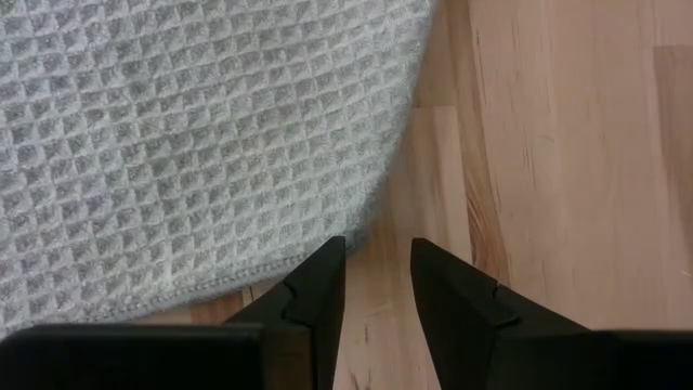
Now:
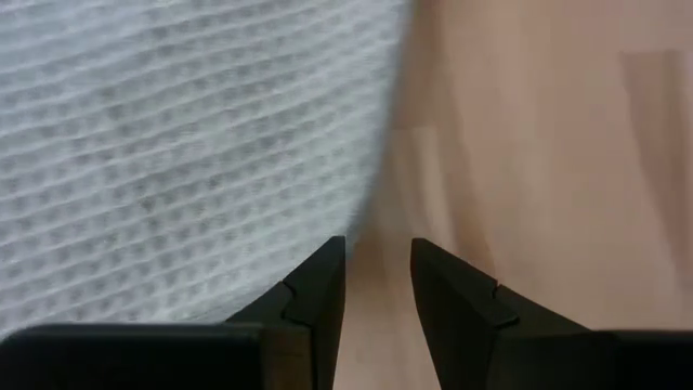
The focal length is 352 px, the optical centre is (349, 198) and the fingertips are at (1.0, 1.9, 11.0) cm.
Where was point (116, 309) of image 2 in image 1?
[121, 268]
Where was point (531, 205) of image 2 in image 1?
[548, 199]
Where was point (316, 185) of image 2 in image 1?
[334, 159]
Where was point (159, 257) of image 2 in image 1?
[167, 221]
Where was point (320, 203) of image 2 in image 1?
[337, 178]
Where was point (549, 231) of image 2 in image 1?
[565, 227]
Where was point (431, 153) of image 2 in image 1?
[452, 133]
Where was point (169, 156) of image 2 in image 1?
[184, 118]
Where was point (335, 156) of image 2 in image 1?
[355, 130]
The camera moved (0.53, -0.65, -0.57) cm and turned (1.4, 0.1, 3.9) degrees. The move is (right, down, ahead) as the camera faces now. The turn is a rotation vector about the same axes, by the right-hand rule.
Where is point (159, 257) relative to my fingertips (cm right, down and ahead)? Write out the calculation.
Match in image 1: (167, 221)
Lens distortion: small
Without the rotation = (167, 221) rotated by (-1.4, -0.1, -3.9) degrees = (168, 242)
Shift in y = 242 - 257 = -15 px
Pixels from centre = 242 - 198 = 44 px
Depth = (focal length * move down - pixels from centre * move ahead) / shift = (352 * (-0.65) - 44 * (-0.57)) / (-15) = (-228.8 - (-25.08)) / (-15) = -203.72 / (-15) = 13.6 cm
Right of the camera = (x - centre x) * depth / focal length = (159 - 349) * 13.6 / 352 = -7.3 cm
Down from the camera = (y - centre y) * depth / focal length = (257 - 198) * 13.6 / 352 = 2.3 cm
Offset = (right, down, depth) - fingertips = (-7.3, 2.3, 13.6) - (1.0, 1.9, 11.0) = (-8.3, 0.4, 2.6) cm
Is that point where the fingertips would close? no
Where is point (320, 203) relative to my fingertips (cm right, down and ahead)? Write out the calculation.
Match in image 1: (337, 178)
Lens distortion: small
Without the rotation = (337, 178) rotated by (-1.4, -0.1, -3.9) degrees = (335, 187)
Shift in y = 187 - 203 = -16 px
Pixels from centre = 187 - 198 = -11 px
Depth = (focal length * move down - pixels from centre * move ahead) / shift = (352 * (-0.65) - (-11) * (-0.57)) / (-16) = (-228.8 - 6.27) / (-16) = -235.07 / (-16) = 14.7 cm
Right of the camera = (x - centre x) * depth / focal length = (320 - 349) * 14.7 / 352 = -1.2 cm
Down from the camera = (y - centre y) * depth / focal length = (203 - 198) * 14.7 / 352 = 0.2 cm
Offset = (right, down, depth) - fingertips = (-1.2, 0.2, 14.7) - (1.0, 1.9, 11.0) = (-2.2, -1.7, 3.7) cm
Is that point where the fingertips would close? no
